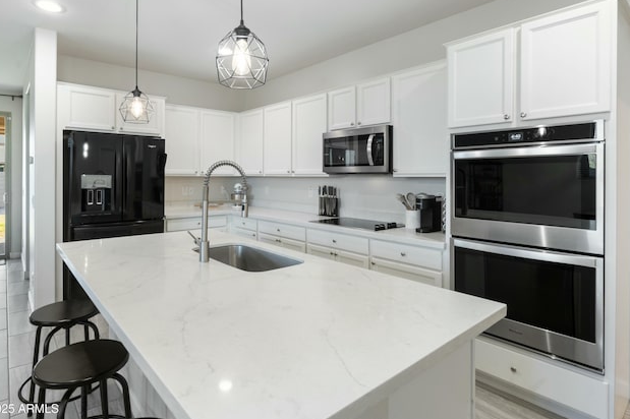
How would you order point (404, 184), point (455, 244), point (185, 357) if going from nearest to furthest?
1. point (185, 357)
2. point (455, 244)
3. point (404, 184)

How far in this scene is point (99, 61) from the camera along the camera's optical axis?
4282 mm

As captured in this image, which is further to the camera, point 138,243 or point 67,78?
point 67,78

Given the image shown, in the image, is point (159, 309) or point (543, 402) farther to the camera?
point (543, 402)

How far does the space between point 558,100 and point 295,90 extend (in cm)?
329

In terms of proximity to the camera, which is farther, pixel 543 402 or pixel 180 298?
pixel 543 402

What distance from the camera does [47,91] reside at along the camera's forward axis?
3.39 meters

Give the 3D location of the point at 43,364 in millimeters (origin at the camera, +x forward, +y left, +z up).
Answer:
(1447, 1039, -593)

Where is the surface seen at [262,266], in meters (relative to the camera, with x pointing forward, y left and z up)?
(2.33, 0.32, -0.35)

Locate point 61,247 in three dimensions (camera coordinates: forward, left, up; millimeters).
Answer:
(2303, 1539, -232)

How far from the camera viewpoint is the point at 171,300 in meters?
1.33

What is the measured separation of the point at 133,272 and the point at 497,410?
6.91 ft

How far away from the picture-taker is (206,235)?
75.5 inches

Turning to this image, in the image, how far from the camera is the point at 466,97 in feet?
7.88

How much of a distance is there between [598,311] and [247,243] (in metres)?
1.96

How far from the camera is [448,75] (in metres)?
2.50

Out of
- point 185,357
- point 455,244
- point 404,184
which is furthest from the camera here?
point 404,184

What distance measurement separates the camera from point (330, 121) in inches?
148

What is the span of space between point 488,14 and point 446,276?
202cm

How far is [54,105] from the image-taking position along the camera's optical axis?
11.3ft

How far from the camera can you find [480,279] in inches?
93.0

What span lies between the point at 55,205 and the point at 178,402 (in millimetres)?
3508

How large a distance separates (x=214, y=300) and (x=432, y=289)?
0.83 metres
